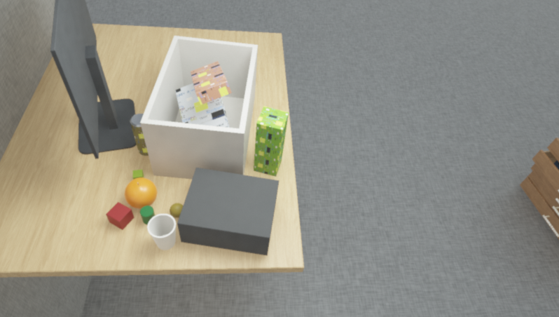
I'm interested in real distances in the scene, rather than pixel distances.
How long would a straight line from the spot at pixel 238,186 to the spot at pixel 256,191 be?
=> 4.8 cm
Which is nearer in depth, the block at pixel 120,215 or the spot at pixel 335,243?
=> The block at pixel 120,215
please estimate depth for the box at pixel 228,211
=> 100.9 cm
Is distance camera to the cup at pixel 162,228 smaller than 200 cm? Reply YES or NO.
=> YES
What's the range from the camera to the spot at pixel 238,186?
=> 105.8 cm
Estimate the distance between the camera and the spot at pixel 62,226.
=> 104.9 cm
As seen in the photo, which lies farther from the camera: the spot at pixel 256,191 or the spot at pixel 323,241?
=> The spot at pixel 323,241
